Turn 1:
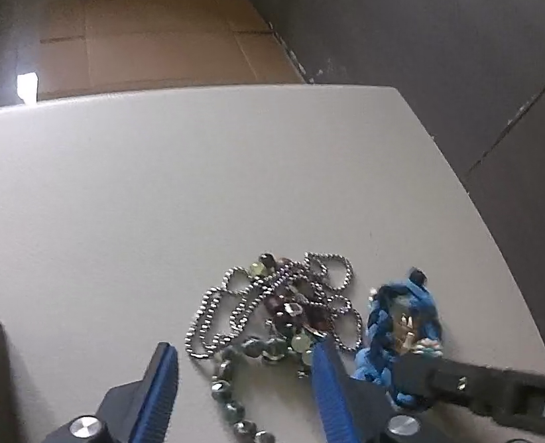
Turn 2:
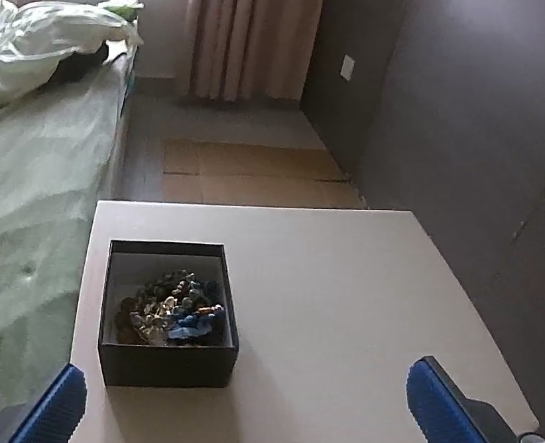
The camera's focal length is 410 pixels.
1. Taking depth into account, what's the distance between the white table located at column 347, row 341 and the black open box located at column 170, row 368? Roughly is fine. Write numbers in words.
Eighteen centimetres
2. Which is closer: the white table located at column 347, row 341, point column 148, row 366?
Point column 148, row 366
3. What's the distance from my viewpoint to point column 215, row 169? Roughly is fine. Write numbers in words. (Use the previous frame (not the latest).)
Twenty-three centimetres
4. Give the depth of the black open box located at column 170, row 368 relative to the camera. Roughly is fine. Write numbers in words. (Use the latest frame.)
Twenty-nine centimetres
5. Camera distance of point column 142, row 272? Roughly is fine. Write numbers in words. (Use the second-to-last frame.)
Eighteen centimetres
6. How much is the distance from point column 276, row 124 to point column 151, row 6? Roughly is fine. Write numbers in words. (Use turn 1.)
One hundred nine centimetres
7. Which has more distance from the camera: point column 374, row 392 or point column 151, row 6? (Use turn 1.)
Point column 151, row 6
